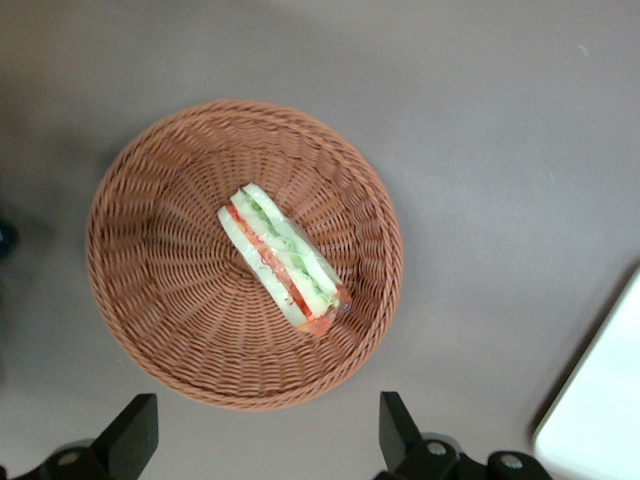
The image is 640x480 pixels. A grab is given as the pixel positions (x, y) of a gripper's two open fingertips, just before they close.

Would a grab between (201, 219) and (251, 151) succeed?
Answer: No

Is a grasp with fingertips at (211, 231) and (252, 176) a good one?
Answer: No

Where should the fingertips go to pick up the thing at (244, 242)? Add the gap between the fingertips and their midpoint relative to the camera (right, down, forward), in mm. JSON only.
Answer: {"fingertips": [[272, 304], [322, 243]], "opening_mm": 65, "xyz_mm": [-21, 24, 313]}

